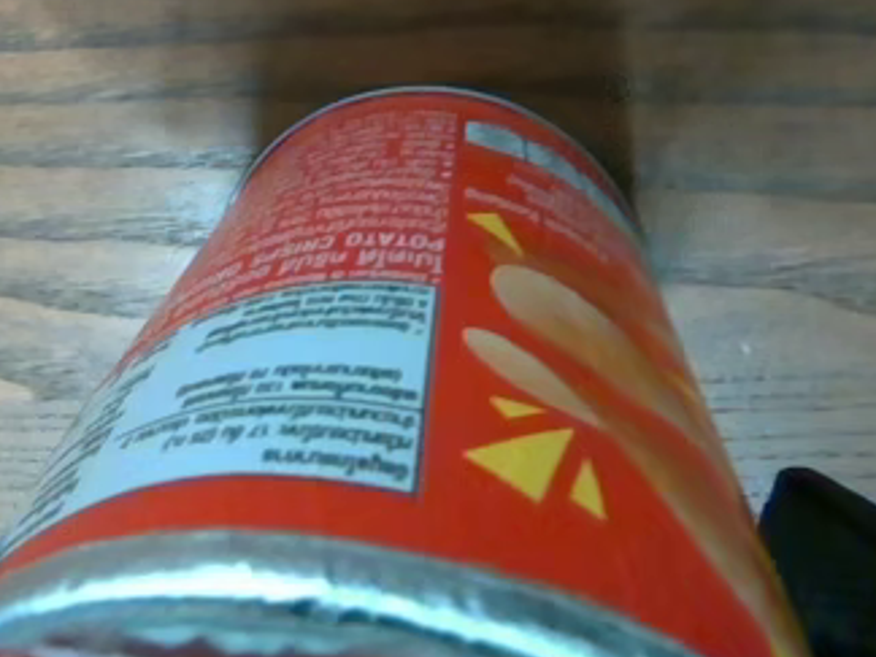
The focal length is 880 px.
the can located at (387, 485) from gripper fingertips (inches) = 1.5
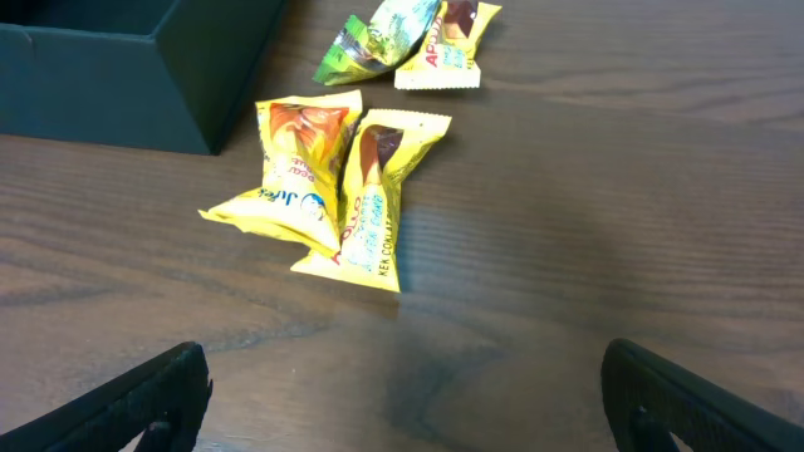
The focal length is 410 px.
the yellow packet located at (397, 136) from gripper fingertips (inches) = 5.9
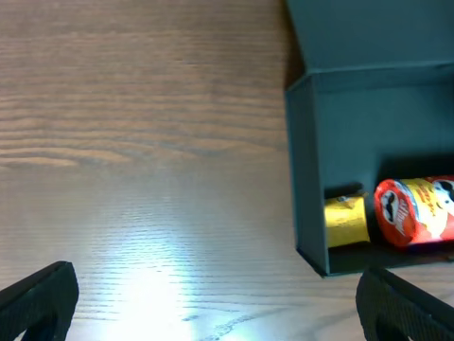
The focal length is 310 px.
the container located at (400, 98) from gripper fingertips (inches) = 13.7
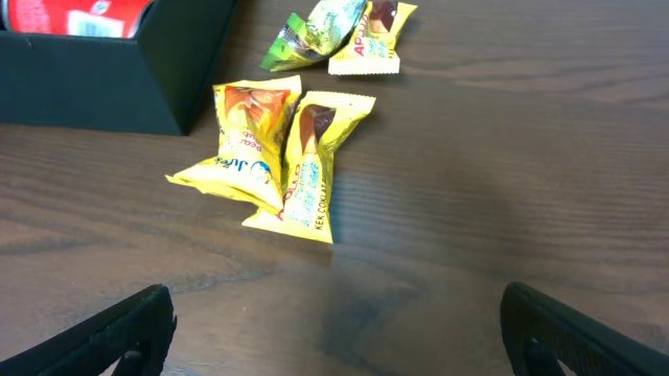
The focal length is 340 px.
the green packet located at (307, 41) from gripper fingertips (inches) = 8.6
